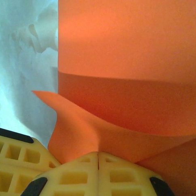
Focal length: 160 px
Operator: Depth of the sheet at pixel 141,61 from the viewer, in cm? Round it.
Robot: Depth: 6 cm.
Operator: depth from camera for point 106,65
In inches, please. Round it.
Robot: Roughly 3 in.
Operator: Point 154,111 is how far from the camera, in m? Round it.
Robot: About 0.06 m.
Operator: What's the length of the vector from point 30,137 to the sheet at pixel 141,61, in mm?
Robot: Looks like 93 mm.
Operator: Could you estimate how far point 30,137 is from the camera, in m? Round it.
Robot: About 0.11 m from the camera.
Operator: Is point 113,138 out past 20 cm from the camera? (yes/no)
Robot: No
